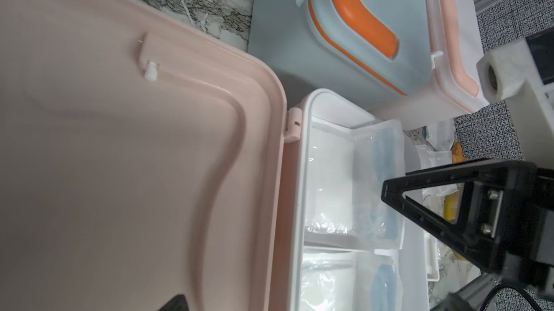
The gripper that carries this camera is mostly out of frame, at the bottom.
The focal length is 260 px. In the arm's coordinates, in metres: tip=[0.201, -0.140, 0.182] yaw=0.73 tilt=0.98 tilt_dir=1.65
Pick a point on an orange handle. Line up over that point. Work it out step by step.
Orange handle: at (360, 20)
Where the gripper would land: (230, 282)
Gap right in the picture ≈ 0.070 m
Gap up in the picture ≈ 0.172 m
Picture right, in the arm's axes = (cos(yaw), sin(yaw)) = (cos(0.73), sin(0.73)) = (0.745, 0.667)
Picture up, in the arm's axes = (-sin(yaw), cos(yaw)) = (-0.667, 0.745)
Move = gap right × picture right + gap up × picture up = 0.070 × (0.745, 0.667) + 0.172 × (-0.667, 0.745) = (-0.063, 0.175) m
Goal = tip + move = (0.201, -0.140) + (-0.063, 0.175) = (0.138, 0.035) m
Length of the move = √((-0.063)² + 0.175²) = 0.186 m
Lined up already (within 0.02 m)? 0.186 ≥ 0.02, so no
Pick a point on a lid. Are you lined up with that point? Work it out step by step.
Lid: at (106, 182)
Where the gripper would land: (230, 282)
Gap right in the picture ≈ -0.061 m
Gap up in the picture ≈ 0.047 m
Picture right, in the arm's axes = (cos(yaw), sin(yaw)) = (cos(0.73), sin(0.73)) = (0.745, 0.667)
Picture up, in the arm's axes = (-sin(yaw), cos(yaw)) = (-0.667, 0.745)
Move = gap right × picture right + gap up × picture up = -0.061 × (0.745, 0.667) + 0.047 × (-0.667, 0.745) = (-0.077, -0.006) m
Goal = tip + move = (0.201, -0.140) + (-0.077, -0.006) = (0.124, -0.146) m
Length of the move = √((-0.077)² + (-0.006)²) = 0.077 m
Lined up (within 0.02 m)? 0.077 ≥ 0.02, so no
